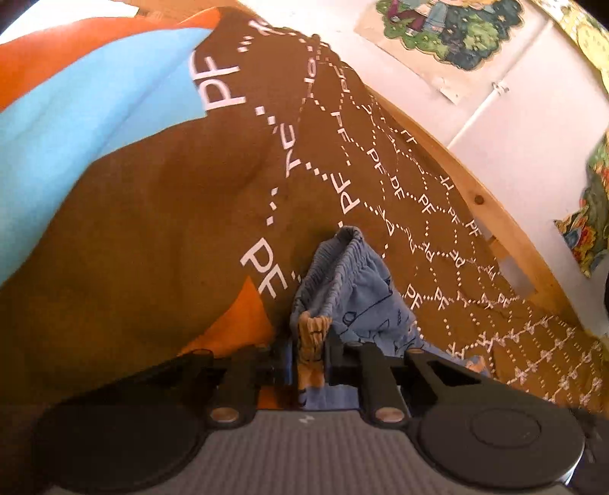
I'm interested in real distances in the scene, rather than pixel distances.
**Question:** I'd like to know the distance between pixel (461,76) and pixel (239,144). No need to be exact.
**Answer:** 555 mm

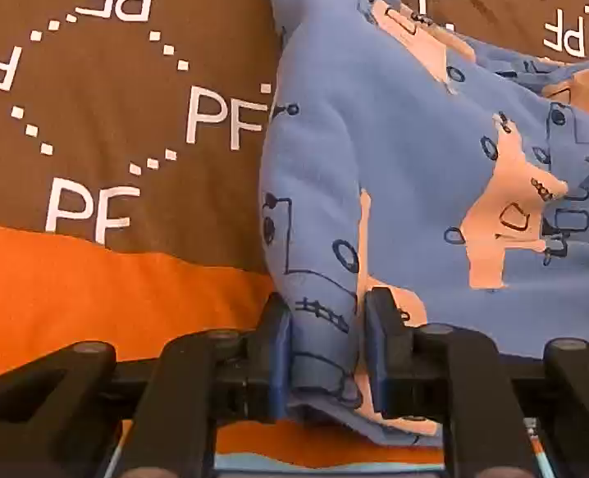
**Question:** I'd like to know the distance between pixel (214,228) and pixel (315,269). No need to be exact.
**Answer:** 67 mm

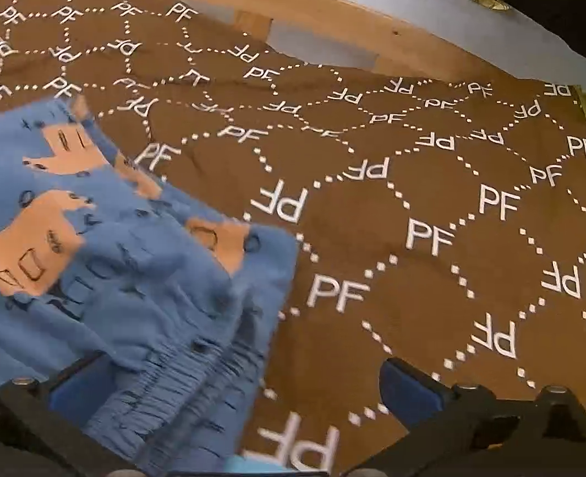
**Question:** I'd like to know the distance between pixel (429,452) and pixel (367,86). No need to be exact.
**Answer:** 445 mm

